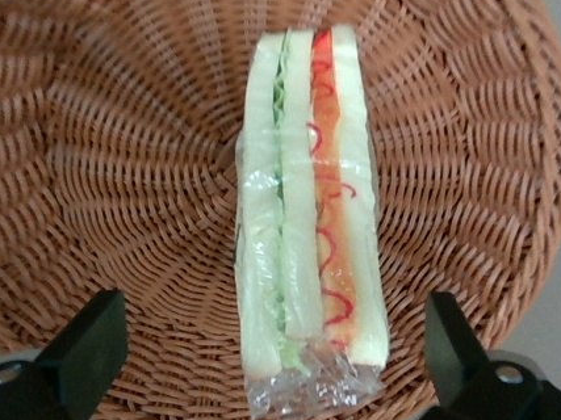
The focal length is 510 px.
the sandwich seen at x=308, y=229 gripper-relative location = right 9 mm, up 16 mm and forward 22 mm
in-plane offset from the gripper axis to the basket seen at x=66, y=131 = left 117 mm and up 38 mm
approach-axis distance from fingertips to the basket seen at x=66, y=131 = 106 mm
